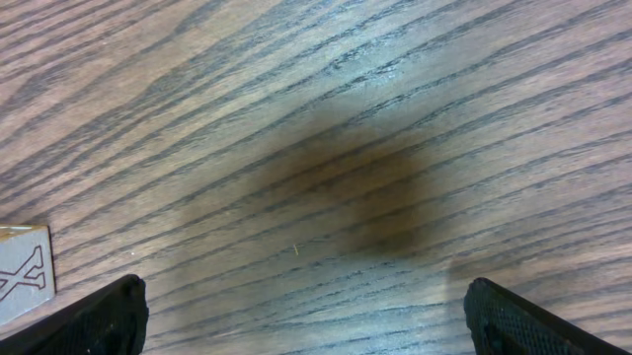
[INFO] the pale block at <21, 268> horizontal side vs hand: left
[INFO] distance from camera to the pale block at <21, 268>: 4.7 inches
